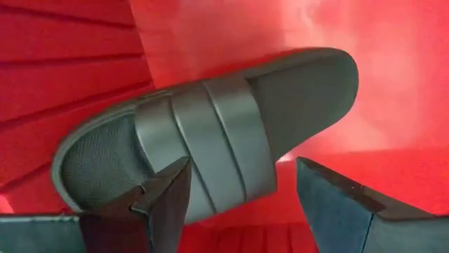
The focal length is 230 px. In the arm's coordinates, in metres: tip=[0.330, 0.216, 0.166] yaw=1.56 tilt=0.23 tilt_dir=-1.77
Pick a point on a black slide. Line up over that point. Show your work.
Black slide: at (211, 133)
Where the gripper would land: (266, 105)
Error right in the image ≈ -0.025 m
Error up in the image ≈ 0.007 m (as if seen from straight overhead; perspective puts the point's pixel below the landing spot)
Image right, in the arm's axes = (cos(yaw), sin(yaw)) = (cos(1.56), sin(1.56)) = (0.011, 1.000)
Image up, in the arm's axes = (-sin(yaw), cos(yaw)) = (-1.000, 0.011)
Move = error right × image right + error up × image up = -0.025 × (0.011, 1.000) + 0.007 × (-1.000, 0.011) = (-0.007, -0.025) m
Target = tip + move = (0.330, 0.216) + (-0.007, -0.025) = (0.323, 0.191) m
Length of the move = √((-0.007)² + (-0.025)²) = 0.026 m
Lined up before the move (within 0.02 m)? 0.026 ≥ 0.02, so no
